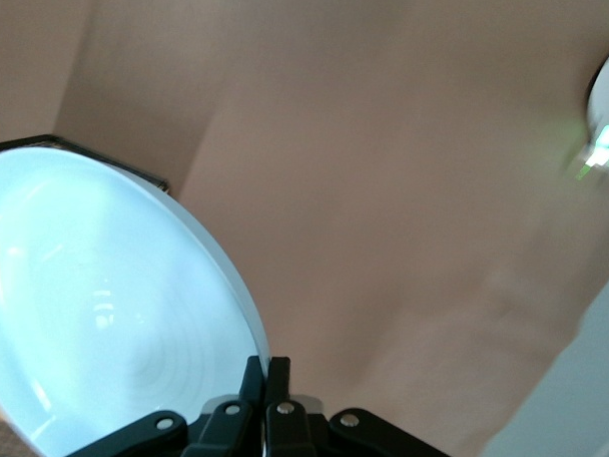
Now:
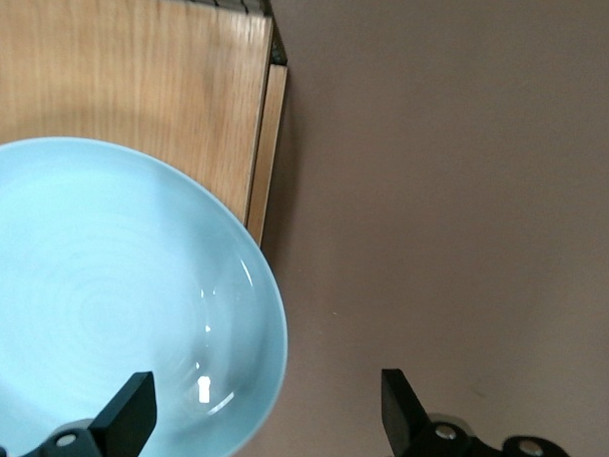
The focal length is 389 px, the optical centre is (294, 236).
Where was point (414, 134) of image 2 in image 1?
[232, 236]
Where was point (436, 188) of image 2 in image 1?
[240, 267]
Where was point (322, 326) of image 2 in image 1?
hidden
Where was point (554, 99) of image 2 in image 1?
[310, 236]
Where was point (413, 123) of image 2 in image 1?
[232, 230]
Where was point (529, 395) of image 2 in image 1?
hidden
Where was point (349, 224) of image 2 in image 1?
hidden
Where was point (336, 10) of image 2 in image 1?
[199, 161]
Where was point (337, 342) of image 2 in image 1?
hidden
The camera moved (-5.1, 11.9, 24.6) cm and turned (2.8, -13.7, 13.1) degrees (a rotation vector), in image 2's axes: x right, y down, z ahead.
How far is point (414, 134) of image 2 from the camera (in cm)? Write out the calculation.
In image 1: (232, 236)
Lens distortion: small
Corrected for the turn = (232, 236) rotated by (-2.8, 13.7, -13.1) degrees = (329, 258)
Shift in y = 258 - 134 = 124 px
Pixels from centre = 258 - 236 = 22 px
Depth = (focal length * move down - pixels from centre * move ahead) / shift = (389 * 11.9 - 22 * 24.6) / 124 = (4629.1 - 541.2) / 124 = 4087.9 / 124 = 33.0 cm
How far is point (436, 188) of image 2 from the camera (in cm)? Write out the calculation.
In image 1: (240, 267)
Lens distortion: small
Corrected for the turn = (240, 267) rotated by (-2.8, 13.7, -13.1) degrees = (343, 287)
Shift in y = 287 - 188 = 99 px
Pixels from centre = 287 - 236 = 51 px
Depth = (focal length * move down - pixels from centre * move ahead) / shift = (389 * 11.9 - 51 * 24.6) / 99 = (4629.1 - 1254.6) / 99 = 3374.5 / 99 = 34.1 cm
